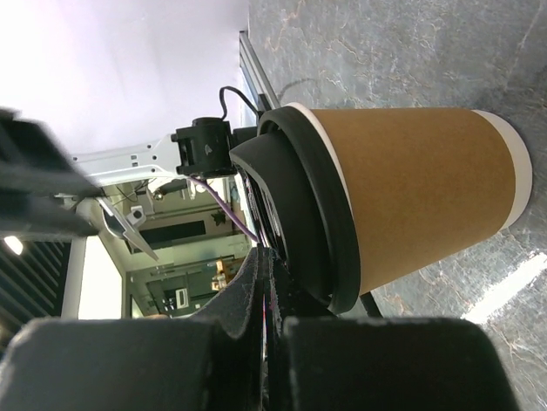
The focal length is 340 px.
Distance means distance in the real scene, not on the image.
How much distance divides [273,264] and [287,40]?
1.245 ft

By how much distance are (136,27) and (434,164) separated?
0.702 meters

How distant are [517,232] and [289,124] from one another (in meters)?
0.118

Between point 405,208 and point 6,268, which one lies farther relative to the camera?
point 6,268

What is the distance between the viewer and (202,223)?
5.398 meters

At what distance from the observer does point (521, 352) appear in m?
0.162

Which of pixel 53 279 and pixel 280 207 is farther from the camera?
pixel 53 279

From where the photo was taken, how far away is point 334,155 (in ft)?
0.363

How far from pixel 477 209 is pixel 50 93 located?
0.817 metres

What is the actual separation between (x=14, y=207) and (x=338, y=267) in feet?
0.519

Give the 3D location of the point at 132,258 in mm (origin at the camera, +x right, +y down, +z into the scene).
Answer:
(-2113, 798, 5076)

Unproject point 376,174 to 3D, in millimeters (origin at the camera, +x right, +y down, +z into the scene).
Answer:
(34, -10, 114)

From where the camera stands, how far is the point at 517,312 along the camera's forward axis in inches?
6.29

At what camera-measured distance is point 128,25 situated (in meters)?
0.646

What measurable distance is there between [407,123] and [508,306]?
0.357ft

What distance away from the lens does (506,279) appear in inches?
6.41

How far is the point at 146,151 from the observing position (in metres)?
0.492

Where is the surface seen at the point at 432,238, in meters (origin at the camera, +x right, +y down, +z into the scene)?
(0.060, 0.013, 0.130)

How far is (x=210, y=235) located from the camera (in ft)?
17.649

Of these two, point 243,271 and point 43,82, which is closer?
point 243,271

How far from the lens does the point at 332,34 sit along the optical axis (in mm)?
301

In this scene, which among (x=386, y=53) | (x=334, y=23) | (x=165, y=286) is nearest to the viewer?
(x=386, y=53)

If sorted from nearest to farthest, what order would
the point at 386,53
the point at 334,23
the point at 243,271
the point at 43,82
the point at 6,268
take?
the point at 243,271, the point at 386,53, the point at 334,23, the point at 43,82, the point at 6,268
